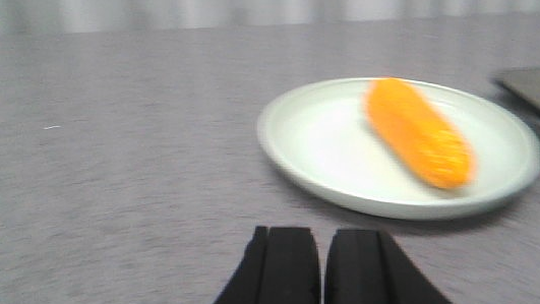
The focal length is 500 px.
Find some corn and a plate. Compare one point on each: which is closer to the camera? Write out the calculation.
Corn: at (416, 130), depth ≈ 34.3 cm
Plate: at (314, 130), depth ≈ 41.0 cm
Comparison: 34.3 < 41.0
Answer: corn
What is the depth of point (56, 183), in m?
0.35
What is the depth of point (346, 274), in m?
0.10
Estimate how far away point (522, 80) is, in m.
0.44
